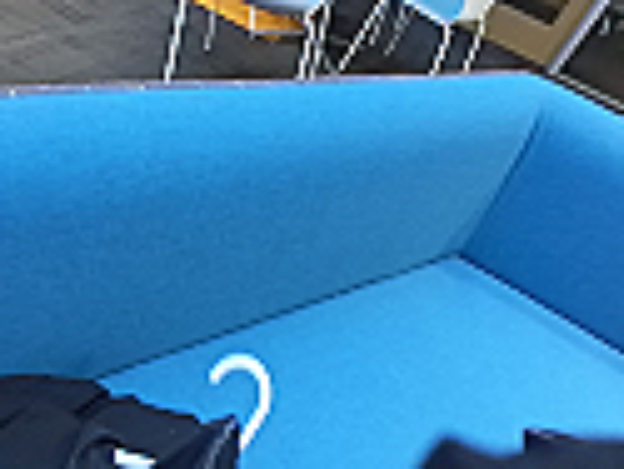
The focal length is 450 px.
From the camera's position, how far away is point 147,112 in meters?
0.41

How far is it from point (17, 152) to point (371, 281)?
57.3 cm

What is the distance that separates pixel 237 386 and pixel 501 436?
0.39m

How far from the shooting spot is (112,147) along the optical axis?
39.0 cm

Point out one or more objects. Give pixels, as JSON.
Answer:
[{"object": "hanger", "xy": [262, 396]}]

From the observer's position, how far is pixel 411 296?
79.3cm

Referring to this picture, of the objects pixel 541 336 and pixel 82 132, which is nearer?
pixel 82 132

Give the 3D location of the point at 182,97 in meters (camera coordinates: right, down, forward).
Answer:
(-0.126, -0.133, 0.433)

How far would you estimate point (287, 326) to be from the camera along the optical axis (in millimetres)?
670

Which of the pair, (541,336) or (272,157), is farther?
(541,336)

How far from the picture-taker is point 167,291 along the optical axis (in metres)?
0.51

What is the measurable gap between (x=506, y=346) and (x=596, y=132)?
384mm

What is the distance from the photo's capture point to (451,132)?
67.1cm

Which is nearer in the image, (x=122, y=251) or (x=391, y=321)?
(x=122, y=251)

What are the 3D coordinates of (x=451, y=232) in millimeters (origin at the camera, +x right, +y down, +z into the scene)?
(259, -4, 844)

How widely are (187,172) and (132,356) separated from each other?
0.26m

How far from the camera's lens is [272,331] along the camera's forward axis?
657mm

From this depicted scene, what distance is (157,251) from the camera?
471 mm
